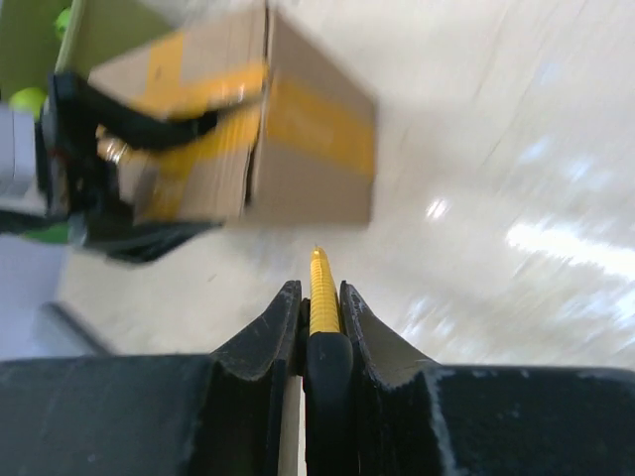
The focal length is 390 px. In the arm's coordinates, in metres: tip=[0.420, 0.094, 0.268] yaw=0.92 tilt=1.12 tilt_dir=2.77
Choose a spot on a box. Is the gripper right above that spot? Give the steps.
Box: pixel (290, 159)
Spot straight below the gripper: (456, 302)
Gap right in the picture ≈ -0.088 m
Gap up in the picture ≈ 0.108 m
Picture right, in the arm's axes = (cos(yaw), sin(yaw)) = (cos(0.92), sin(0.92)) = (0.606, 0.796)
Picture up, in the arm's axes = (-sin(yaw), cos(yaw)) = (-0.796, 0.606)
Move = gap right * picture right + gap up * picture up = -0.088 * (0.606, 0.796) + 0.108 * (-0.796, 0.606) = (-0.139, -0.005) m
Target = tip + move = (0.420, 0.094) + (-0.139, -0.005) = (0.281, 0.089) m
Length of the move = sqrt((-0.139)^2 + (-0.005)^2) = 0.139 m
Lined up (within 0.02 m)? 0.139 >= 0.02, so no
